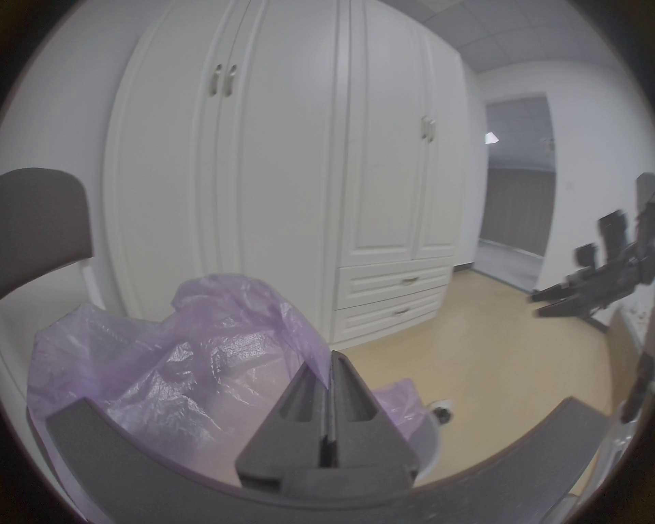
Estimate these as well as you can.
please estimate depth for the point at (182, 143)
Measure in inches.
around 13.6 in

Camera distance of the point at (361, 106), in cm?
around 48.3 cm

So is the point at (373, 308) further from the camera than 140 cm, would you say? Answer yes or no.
no

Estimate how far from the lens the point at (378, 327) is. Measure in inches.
around 34.0 in

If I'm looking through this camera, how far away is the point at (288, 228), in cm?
around 54.2 cm

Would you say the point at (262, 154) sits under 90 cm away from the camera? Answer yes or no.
yes

